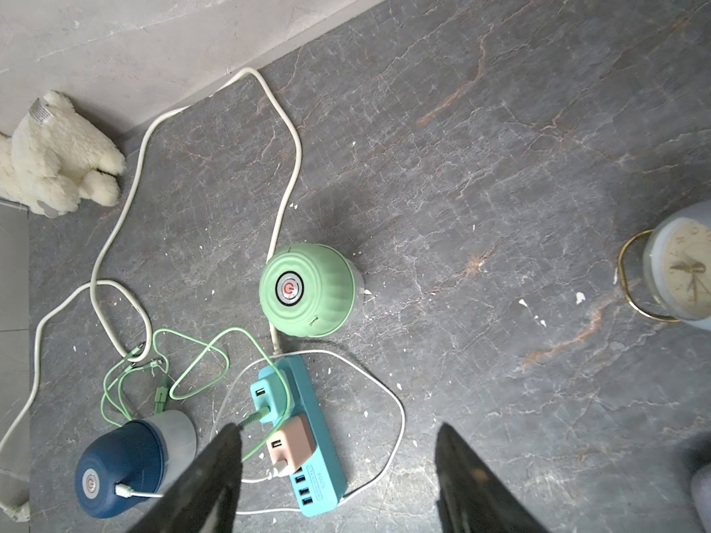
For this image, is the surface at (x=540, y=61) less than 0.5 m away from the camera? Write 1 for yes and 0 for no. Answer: 1
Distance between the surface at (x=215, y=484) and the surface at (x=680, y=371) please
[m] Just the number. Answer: 0.368
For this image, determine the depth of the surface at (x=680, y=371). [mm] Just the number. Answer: 267
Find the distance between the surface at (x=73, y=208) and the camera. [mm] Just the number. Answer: 453
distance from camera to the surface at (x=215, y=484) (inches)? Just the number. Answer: 2.7
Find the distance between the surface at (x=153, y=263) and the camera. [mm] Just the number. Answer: 470
